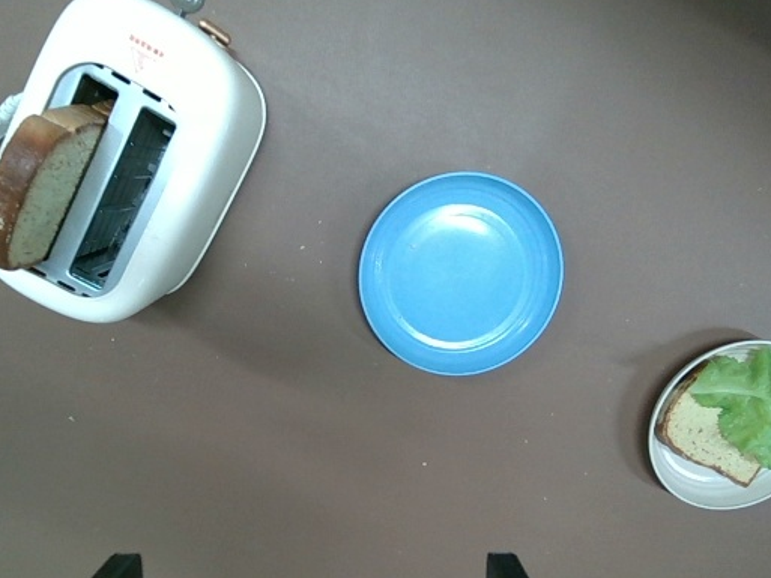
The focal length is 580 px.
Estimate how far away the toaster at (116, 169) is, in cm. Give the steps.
True span ≈ 21.7 cm
Opposite edges: (52, 308), (185, 20)
Apparent span = √((185 - 52)² + (308 - 20)²) = 317 px
Depth = focal length · true span / apparent span = 580 · 21.7 / 317 = 39.7 cm
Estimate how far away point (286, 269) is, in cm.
57.8
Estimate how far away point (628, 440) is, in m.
0.648
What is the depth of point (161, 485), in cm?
63.9
